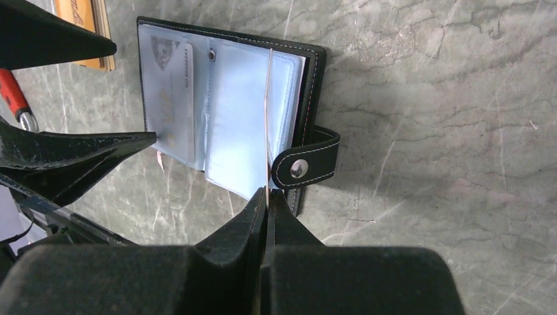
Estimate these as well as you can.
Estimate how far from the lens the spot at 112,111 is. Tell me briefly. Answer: Maybe 29 cm.
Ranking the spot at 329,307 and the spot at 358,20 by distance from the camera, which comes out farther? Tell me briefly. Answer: Looks like the spot at 358,20.
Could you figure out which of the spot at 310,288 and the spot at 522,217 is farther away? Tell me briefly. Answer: The spot at 522,217 is more distant.
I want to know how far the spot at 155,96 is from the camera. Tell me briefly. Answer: 22 cm from the camera.
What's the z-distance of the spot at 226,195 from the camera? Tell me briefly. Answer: Approximately 23 cm.
